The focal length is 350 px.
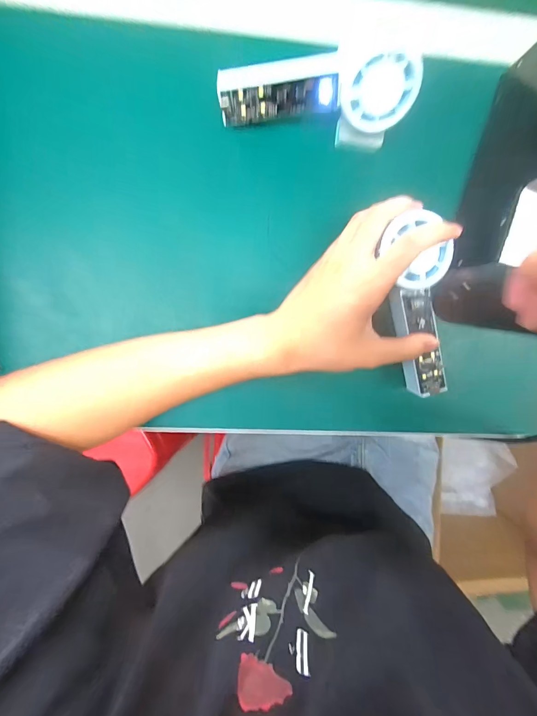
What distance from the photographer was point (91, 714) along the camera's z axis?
0.153 meters

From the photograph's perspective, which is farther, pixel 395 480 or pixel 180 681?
pixel 395 480

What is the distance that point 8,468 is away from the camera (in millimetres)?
213

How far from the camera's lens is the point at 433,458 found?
0.552 metres

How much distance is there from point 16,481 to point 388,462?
1.509 ft

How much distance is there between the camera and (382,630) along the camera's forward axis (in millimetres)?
261

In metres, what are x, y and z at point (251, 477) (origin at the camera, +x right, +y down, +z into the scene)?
(-0.023, 0.162, 0.472)

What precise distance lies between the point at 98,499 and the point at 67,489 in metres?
0.022

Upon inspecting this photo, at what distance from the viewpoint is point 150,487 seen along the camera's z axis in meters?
1.143

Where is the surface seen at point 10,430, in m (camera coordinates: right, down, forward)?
(-0.171, 0.048, 0.229)

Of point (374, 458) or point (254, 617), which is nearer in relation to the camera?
point (254, 617)

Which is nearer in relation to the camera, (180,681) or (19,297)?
(180,681)

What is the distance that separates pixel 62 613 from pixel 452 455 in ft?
3.654

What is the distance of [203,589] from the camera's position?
266 millimetres

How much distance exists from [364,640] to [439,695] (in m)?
0.051

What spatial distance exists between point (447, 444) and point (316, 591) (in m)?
0.950

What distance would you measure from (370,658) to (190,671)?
4.90 inches

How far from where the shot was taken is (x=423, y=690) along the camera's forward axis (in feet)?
0.710

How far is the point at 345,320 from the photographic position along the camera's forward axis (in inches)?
10.19

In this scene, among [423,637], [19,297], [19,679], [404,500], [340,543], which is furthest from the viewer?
[404,500]

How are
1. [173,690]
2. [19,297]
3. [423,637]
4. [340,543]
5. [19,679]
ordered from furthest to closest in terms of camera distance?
[340,543] > [19,297] > [423,637] > [173,690] > [19,679]

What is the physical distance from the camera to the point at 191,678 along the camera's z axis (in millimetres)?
189

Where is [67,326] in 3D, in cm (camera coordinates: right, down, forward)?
(-17.9, -2.8, 30.9)
